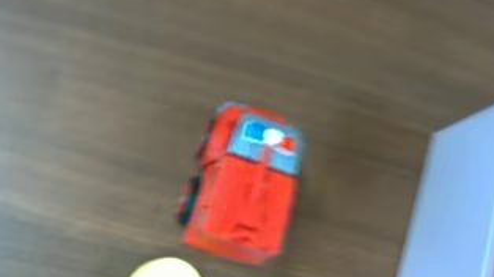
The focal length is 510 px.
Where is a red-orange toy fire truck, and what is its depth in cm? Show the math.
Pixel: (236, 203)
Endpoints: (201, 171), (293, 198)
Size in the image = √((293 − 201)² + (198 − 171)²) = 96 px
True size ≈ 5.7 cm
Depth = focal length × true size / size in the image = 510 × 5.7 / 96 = 30.3 cm
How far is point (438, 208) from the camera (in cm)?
35.5
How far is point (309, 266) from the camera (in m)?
0.355
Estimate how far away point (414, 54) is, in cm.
42.6
